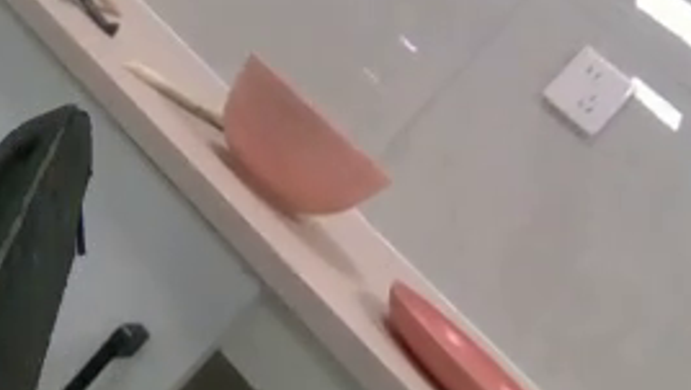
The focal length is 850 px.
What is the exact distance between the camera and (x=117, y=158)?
55.2 cm

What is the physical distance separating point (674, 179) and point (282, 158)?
0.588 meters

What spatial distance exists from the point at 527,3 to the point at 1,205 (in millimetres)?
1039

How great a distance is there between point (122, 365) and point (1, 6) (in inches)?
10.65

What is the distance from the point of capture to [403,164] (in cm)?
109.1

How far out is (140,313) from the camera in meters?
0.540

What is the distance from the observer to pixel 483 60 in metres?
1.079

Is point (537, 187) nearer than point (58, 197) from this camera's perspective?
No

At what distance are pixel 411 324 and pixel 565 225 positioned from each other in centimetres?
54.5

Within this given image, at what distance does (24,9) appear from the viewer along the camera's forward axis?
1.897 ft

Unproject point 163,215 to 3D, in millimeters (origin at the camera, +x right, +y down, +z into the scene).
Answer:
(-115, 13, 538)

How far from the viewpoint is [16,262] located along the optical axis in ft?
0.328

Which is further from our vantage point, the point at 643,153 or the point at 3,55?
the point at 643,153

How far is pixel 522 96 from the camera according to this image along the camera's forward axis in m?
1.059

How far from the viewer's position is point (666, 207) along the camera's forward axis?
39.19 inches

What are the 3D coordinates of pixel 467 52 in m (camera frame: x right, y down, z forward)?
(0.161, -0.186, 1.087)

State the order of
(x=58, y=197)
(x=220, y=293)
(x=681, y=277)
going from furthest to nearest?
(x=681, y=277) → (x=220, y=293) → (x=58, y=197)

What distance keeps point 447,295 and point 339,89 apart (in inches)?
12.19

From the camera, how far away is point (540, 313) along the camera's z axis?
1022 millimetres

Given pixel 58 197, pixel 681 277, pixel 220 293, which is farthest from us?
pixel 681 277

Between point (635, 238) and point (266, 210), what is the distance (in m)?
0.568

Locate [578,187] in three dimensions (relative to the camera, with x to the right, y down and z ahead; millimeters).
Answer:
(287, -11, 1026)
